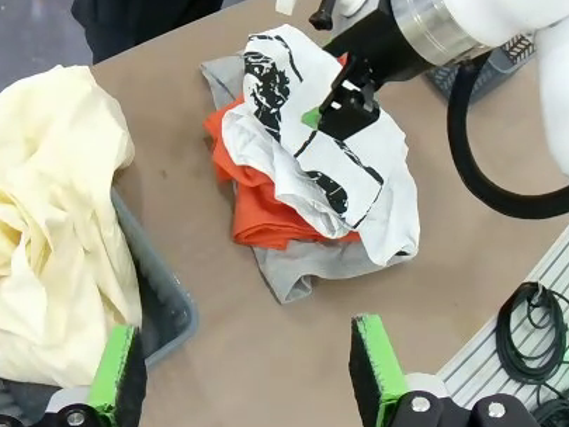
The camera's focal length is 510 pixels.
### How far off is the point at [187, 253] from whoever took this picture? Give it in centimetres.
58.8 cm

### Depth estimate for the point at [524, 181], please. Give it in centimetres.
76.3 cm

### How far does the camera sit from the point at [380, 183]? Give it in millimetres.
561 mm

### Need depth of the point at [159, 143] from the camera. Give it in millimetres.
625 mm

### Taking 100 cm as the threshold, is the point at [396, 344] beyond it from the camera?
Nope

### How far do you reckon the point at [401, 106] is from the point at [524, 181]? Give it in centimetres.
24.3 cm

